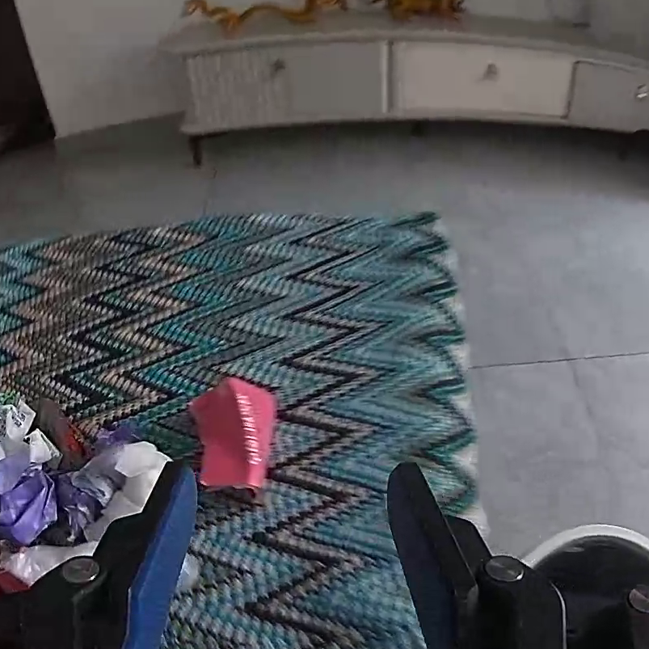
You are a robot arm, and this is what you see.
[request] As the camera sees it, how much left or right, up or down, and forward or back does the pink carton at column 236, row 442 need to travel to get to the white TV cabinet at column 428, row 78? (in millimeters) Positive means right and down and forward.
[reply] +439, -859, +1022
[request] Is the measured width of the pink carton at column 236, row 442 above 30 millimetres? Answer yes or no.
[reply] yes
